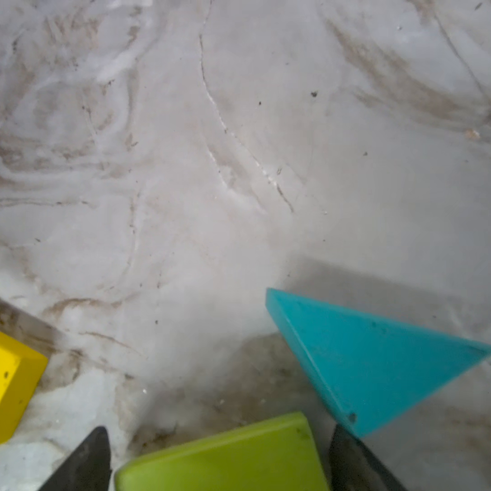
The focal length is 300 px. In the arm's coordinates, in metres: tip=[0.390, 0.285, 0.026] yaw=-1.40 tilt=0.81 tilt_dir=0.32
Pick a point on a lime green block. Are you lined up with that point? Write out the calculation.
Lime green block: at (226, 483)
Where the gripper would land, going straight down: (222, 442)
Gap right in the image ≈ 0.003 m
Gap up in the image ≈ -0.009 m
Image right, in the arm's axes = (cos(yaw), sin(yaw)) = (cos(-1.40), sin(-1.40)) = (0.170, -0.985)
Image up, in the arm's axes = (-sin(yaw), cos(yaw)) = (0.985, 0.170)
Move = gap right × image right + gap up × image up = 0.003 × (0.170, -0.985) + (-0.009) × (0.985, 0.170) = (-0.008, -0.004) m
New position = tip + move = (0.390, 0.285) + (-0.008, -0.004) = (0.382, 0.281) m
Distance to move = √((-0.008)² + (-0.004)²) = 0.009 m
Lined up (within 0.02 m)? 0.009 < 0.02, so yes
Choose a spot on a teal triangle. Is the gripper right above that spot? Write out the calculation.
Teal triangle: at (367, 356)
Where the gripper would land, going straight down: (222, 442)
Gap right in the image ≈ 0.040 m
Gap up in the image ≈ 0.022 m
Image right, in the arm's axes = (cos(yaw), sin(yaw)) = (cos(-1.40), sin(-1.40)) = (0.170, -0.985)
Image up, in the arm's axes = (-sin(yaw), cos(yaw)) = (0.985, 0.170)
Move = gap right × image right + gap up × image up = 0.040 × (0.170, -0.985) + 0.022 × (0.985, 0.170) = (0.028, -0.036) m
New position = tip + move = (0.390, 0.285) + (0.028, -0.036) = (0.418, 0.249) m
Distance to move = √(0.028² + (-0.036)²) = 0.046 m
Lined up (within 0.02 m)? 0.046 ≥ 0.02, so no
